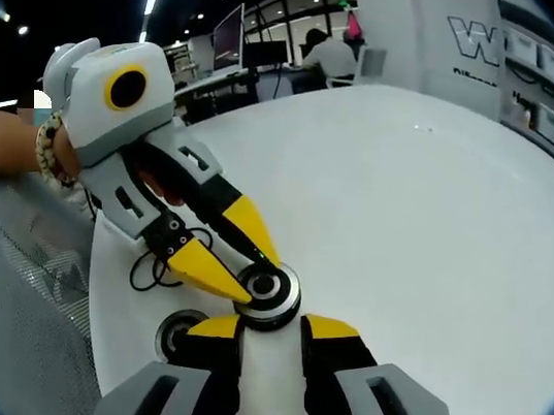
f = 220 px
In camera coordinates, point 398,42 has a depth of 57.2 in.
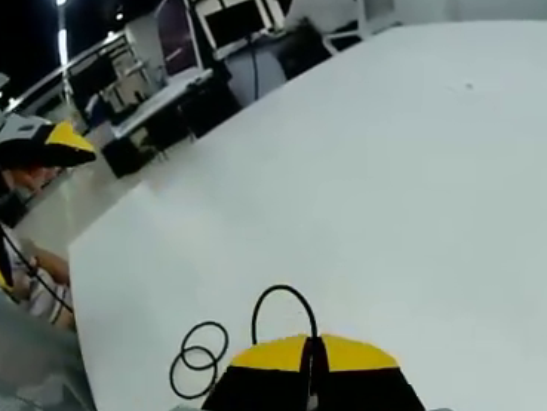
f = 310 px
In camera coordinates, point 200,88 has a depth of 27.2 in.
